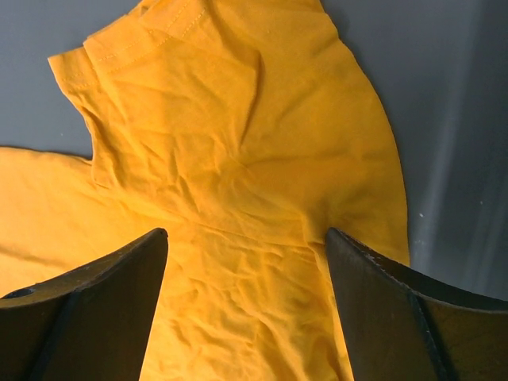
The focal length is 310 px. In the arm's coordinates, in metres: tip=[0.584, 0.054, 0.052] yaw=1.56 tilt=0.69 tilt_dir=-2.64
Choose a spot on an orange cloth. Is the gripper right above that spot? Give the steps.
Orange cloth: at (242, 139)
Spot straight below the gripper: (260, 221)
Gap right in the picture: about -0.011 m
Gap up in the picture: about 0.043 m
Picture right, in the arm's axes = (cos(yaw), sin(yaw)) = (cos(1.56), sin(1.56)) = (0.011, 1.000)
Picture up, in the arm's axes = (-sin(yaw), cos(yaw)) = (-1.000, 0.011)
Move = gap right * picture right + gap up * picture up = -0.011 * (0.011, 1.000) + 0.043 * (-1.000, 0.011) = (-0.043, -0.011) m
Target = tip + move = (0.584, 0.054) + (-0.043, -0.011) = (0.541, 0.043) m
Length of the move = sqrt((-0.043)^2 + (-0.011)^2) = 0.044 m
Lined up (within 0.02 m)? 0.044 >= 0.02, so no
